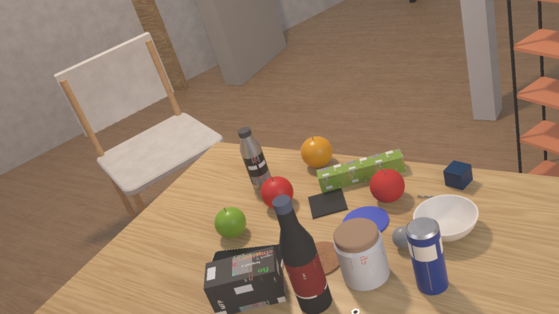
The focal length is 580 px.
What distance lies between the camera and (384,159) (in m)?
1.267

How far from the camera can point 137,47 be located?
2.381m

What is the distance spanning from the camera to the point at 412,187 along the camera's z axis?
1.219 meters

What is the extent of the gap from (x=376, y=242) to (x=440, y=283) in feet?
0.399

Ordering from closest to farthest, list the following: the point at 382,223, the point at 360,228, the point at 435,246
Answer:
the point at 435,246 < the point at 360,228 < the point at 382,223

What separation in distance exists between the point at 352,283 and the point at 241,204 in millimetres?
414

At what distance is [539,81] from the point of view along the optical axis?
6.915 feet

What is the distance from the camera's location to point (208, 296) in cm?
102.8

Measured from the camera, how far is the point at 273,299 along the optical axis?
104.1cm

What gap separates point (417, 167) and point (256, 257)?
442mm

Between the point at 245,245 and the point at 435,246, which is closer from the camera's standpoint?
the point at 435,246

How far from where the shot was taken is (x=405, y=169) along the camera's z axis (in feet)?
4.167

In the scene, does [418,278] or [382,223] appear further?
[382,223]

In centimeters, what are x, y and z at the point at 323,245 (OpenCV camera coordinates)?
(8.7, 17.4, 113.8)

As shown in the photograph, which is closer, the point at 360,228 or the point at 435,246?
the point at 435,246

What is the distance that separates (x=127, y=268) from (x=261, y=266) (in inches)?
14.96

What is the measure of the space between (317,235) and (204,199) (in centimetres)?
35.0

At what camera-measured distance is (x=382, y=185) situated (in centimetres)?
116.2

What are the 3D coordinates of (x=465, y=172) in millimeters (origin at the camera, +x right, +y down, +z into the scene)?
(372, 32, 1156)

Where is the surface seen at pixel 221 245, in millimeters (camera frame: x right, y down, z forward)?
(-123, 190, 1232)

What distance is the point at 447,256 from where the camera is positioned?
102.8 centimetres

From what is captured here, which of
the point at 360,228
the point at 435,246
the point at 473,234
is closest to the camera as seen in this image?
the point at 435,246

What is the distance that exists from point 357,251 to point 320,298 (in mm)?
106
